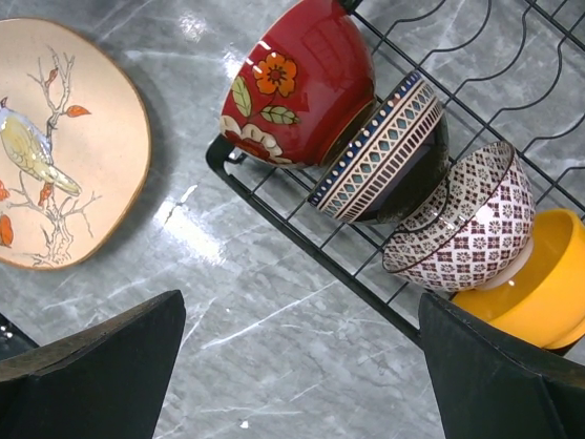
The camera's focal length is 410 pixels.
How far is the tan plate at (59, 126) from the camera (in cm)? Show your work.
Physical size ~ 19.8 cm
Edges: (59, 26), (59, 267)
Apparent size = 267 - 26 = 241 px
Distance = focal length * physical size / apparent size = 410 * 19.8 / 241 = 33.7 cm
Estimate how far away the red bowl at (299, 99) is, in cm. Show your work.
Physical size ~ 10.1 cm
Edges: (252, 155), (355, 26)
Apparent size = sqrt((355 - 252)**2 + (155 - 26)**2) = 165 px
Distance = focal length * physical size / apparent size = 410 * 10.1 / 165 = 25.1 cm
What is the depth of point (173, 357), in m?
0.142
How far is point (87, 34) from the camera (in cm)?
35.3
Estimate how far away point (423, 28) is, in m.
0.337
